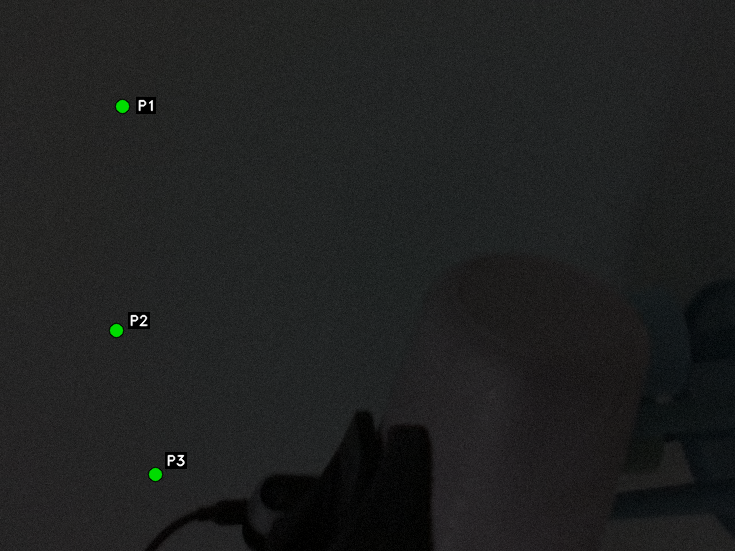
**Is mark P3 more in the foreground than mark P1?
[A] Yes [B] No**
B

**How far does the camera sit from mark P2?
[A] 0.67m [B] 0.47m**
B

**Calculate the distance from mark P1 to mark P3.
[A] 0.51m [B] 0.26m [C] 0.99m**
B

